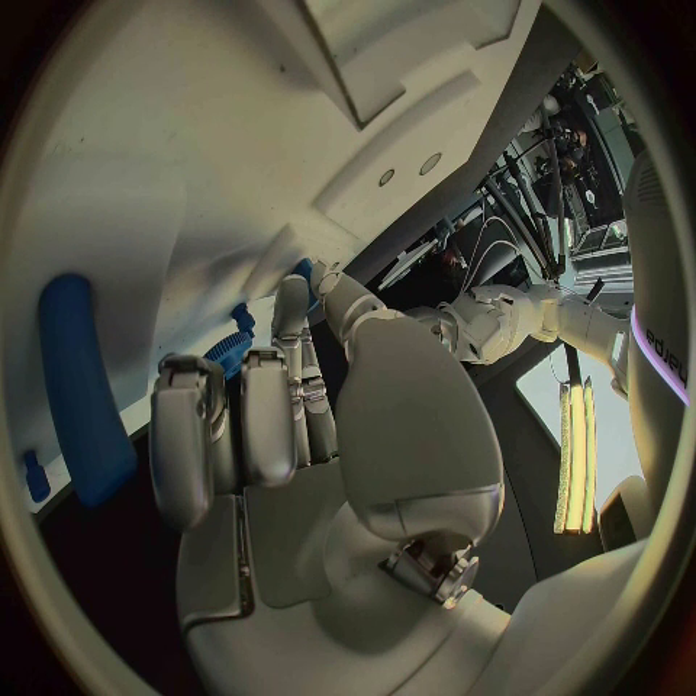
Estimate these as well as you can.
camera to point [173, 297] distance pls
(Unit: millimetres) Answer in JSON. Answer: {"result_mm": 71}
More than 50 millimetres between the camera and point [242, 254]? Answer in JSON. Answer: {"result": true}
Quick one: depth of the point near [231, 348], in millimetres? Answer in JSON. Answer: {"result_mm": 157}
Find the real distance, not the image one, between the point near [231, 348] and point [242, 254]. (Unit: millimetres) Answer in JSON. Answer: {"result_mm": 89}
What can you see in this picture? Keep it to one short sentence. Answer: A robot hand, a second robot arm, some blue parts, a large pale panel and a cluttered room behind.
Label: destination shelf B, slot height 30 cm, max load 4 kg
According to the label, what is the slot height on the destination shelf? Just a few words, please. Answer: 30 cm
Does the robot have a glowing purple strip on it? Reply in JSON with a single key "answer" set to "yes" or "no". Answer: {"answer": "yes"}
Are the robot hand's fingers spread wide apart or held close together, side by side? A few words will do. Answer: Close together, side by side
